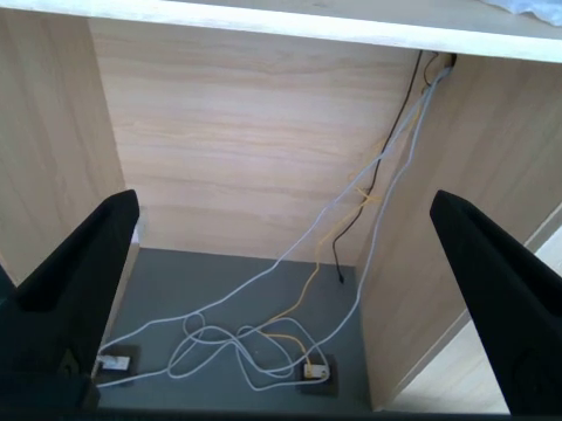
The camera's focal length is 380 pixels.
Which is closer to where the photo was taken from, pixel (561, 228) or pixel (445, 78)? Pixel (561, 228)
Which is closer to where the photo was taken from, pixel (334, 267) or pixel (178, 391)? Pixel (178, 391)
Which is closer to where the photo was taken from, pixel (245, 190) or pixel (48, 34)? Pixel (48, 34)
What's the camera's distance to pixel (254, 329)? 1139 millimetres
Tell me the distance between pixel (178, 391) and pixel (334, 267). 611 millimetres
